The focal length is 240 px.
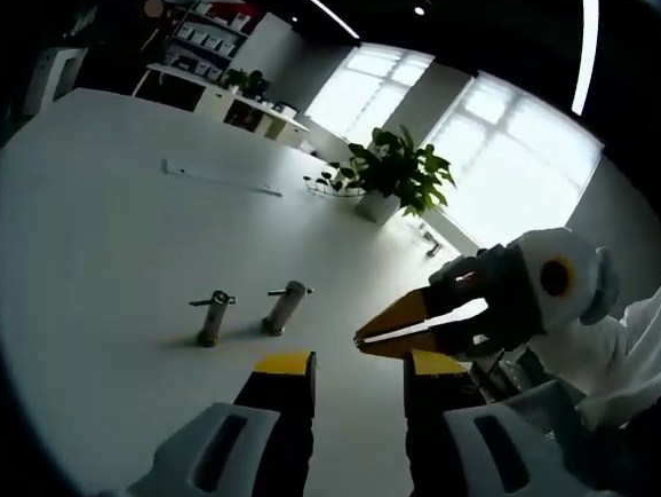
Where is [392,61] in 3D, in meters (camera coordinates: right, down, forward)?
(0.872, -2.878, 2.815)

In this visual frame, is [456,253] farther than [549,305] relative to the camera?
Yes

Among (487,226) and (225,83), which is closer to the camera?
(487,226)

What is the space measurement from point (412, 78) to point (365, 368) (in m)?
3.572

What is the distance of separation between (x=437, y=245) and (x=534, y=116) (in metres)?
2.266

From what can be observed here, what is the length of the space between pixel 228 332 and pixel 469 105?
3.034 meters

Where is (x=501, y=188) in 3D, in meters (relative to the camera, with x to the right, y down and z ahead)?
(1.673, -0.601, 1.908)

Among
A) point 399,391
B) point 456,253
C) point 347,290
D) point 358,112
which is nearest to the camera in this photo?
point 399,391

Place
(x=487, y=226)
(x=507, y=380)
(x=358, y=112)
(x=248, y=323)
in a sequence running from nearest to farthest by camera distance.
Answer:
(x=248, y=323) < (x=507, y=380) < (x=487, y=226) < (x=358, y=112)

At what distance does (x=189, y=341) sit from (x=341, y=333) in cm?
19.1

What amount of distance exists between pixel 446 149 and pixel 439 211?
726mm

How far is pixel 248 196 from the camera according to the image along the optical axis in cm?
47.2

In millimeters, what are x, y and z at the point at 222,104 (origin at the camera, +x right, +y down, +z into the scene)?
(-1279, -1618, 2223)

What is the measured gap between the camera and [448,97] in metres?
2.182

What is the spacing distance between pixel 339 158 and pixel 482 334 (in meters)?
3.390

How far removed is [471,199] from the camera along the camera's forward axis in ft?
6.944

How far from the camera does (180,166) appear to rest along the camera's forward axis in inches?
15.56

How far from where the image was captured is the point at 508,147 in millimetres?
1837

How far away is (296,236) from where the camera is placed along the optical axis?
45.3 centimetres

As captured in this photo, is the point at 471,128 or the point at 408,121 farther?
the point at 408,121

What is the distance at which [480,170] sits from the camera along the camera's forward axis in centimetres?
204.7

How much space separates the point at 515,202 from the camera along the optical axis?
1.819 metres

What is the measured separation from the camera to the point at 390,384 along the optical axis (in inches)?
10.55
